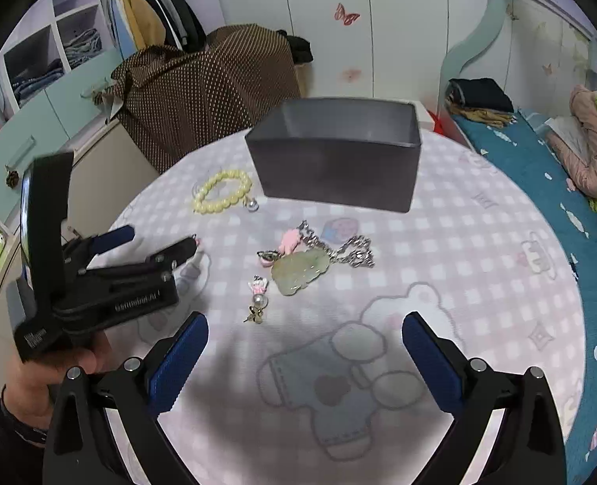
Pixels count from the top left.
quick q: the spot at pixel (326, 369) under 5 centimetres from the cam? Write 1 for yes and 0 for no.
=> 0
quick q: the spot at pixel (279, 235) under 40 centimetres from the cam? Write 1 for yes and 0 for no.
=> 1
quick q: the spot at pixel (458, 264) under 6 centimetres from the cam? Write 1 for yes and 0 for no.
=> 0
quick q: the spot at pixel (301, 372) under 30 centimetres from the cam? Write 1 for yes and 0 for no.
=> 1
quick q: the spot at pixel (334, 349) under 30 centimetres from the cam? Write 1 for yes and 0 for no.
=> 1
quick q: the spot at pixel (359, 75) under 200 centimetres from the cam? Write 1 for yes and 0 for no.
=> 1
